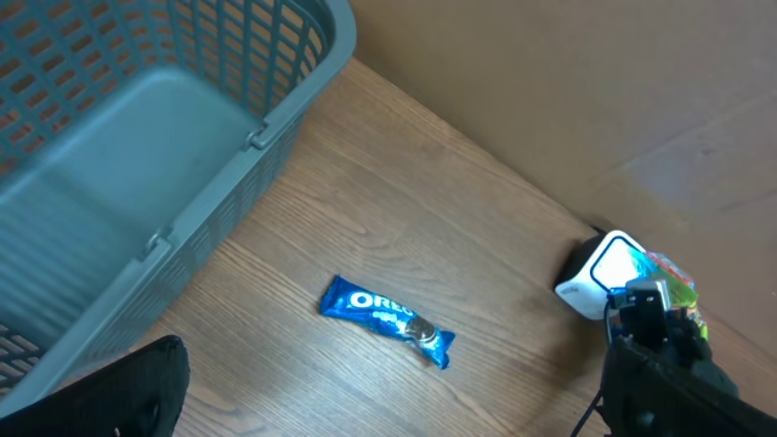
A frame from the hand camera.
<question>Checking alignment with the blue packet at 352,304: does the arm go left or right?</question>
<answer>left</answer>
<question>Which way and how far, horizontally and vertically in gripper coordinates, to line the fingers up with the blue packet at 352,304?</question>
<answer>left: 0.050 m and down: 0.252 m</answer>
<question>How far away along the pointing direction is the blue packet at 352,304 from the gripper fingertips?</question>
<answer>0.344 m</answer>
